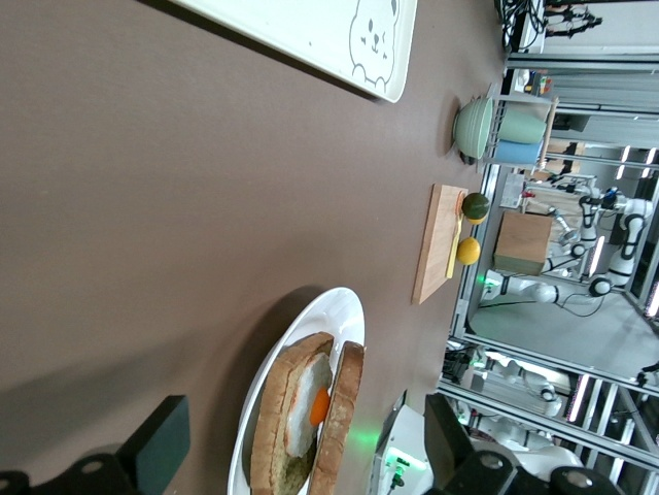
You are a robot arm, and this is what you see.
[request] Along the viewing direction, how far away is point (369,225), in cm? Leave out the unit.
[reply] 48.6
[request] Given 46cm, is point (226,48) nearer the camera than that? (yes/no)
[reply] yes
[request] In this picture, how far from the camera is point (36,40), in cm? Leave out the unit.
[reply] 14.3
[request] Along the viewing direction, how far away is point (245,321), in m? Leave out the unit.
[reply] 0.297
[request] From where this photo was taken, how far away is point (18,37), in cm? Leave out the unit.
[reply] 13.8
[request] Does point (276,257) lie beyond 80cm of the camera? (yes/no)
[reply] no
